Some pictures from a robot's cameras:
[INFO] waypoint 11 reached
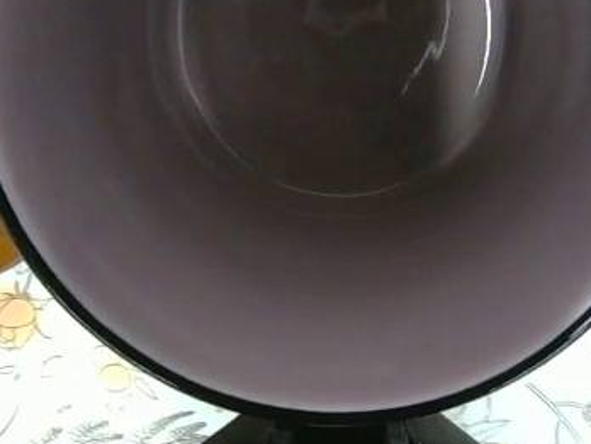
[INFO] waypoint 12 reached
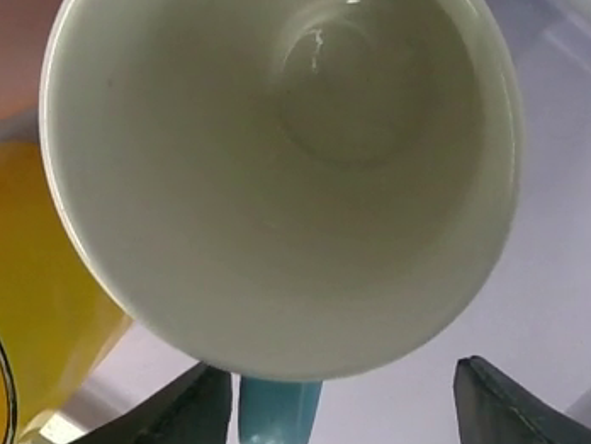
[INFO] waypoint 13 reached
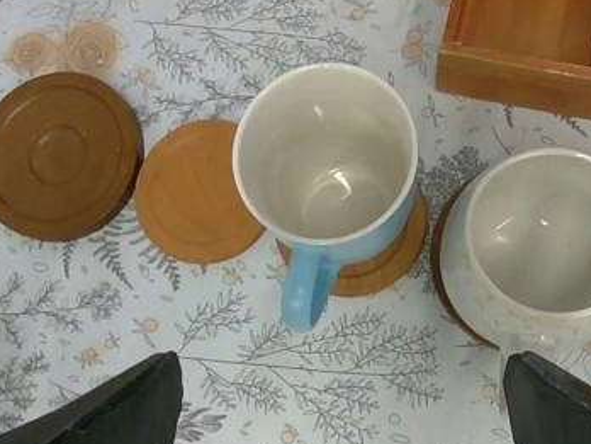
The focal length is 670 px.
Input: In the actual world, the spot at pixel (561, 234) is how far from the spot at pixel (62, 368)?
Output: 30.4 cm
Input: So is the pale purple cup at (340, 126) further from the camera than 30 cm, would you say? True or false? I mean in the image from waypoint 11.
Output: False
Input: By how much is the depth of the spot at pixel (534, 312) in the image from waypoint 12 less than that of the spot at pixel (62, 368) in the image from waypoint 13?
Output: 19.4 cm
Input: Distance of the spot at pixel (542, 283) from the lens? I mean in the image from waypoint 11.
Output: 8.7 cm
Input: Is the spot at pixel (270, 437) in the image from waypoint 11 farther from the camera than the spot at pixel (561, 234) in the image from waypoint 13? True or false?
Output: False
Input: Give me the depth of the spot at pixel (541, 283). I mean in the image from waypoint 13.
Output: 35.8 cm
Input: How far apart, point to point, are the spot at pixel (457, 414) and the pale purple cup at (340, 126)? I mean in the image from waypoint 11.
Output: 13.5 cm
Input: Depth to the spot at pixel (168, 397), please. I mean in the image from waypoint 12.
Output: 11.4 cm
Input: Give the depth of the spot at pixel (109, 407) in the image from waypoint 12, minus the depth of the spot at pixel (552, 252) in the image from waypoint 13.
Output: -9.4 cm
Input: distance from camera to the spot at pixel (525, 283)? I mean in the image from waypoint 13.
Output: 36.1 cm
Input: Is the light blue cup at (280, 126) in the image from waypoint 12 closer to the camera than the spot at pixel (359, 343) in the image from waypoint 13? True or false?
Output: True
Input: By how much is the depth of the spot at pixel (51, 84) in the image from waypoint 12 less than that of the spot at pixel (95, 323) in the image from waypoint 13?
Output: 29.6 cm
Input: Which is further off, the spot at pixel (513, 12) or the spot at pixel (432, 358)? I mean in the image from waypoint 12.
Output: The spot at pixel (432, 358)
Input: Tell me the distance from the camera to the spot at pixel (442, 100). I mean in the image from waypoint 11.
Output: 13.7 cm
